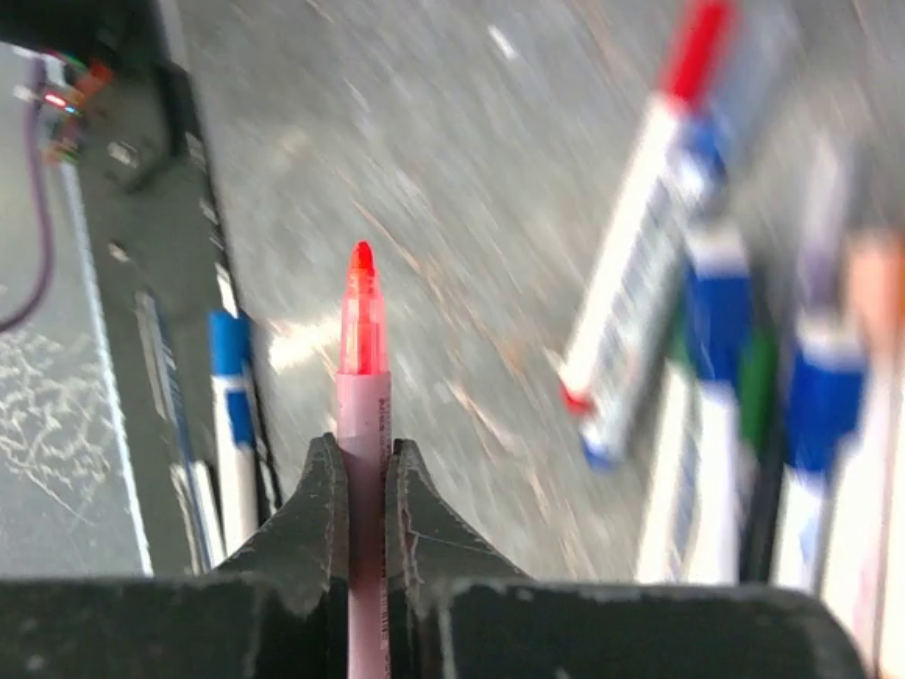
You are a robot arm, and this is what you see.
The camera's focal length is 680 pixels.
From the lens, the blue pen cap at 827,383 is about 16 cm away.
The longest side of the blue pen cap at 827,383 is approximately 4 cm.
